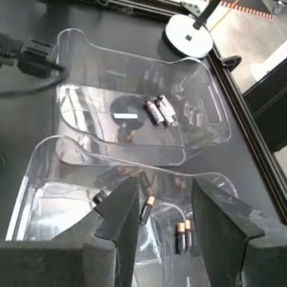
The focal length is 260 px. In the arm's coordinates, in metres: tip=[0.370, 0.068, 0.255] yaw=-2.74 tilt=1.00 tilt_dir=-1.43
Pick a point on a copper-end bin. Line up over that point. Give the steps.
Copper-end bin: at (52, 195)
Where the gripper would land: (70, 269)
Offset right in the picture ~ -0.038 m
Offset up in the picture ~ 0.087 m
Picture right, in the arm's axes = (cos(yaw), sin(yaw)) = (cos(-2.74), sin(-2.74)) = (-0.920, -0.391)
Picture up, in the arm's axes = (-sin(yaw), cos(yaw)) = (0.391, -0.920)
Move = offset right * picture right + offset up * picture up = -0.038 * (-0.920, -0.391) + 0.087 * (0.391, -0.920) = (0.069, -0.065) m
Goal = tip + move = (0.370, 0.068) + (0.069, -0.065) = (0.439, 0.003) m
Length of the move = sqrt(0.069**2 + (-0.065)**2) = 0.095 m
Already lined up (within 0.02 m)? 0.095 >= 0.02, so no
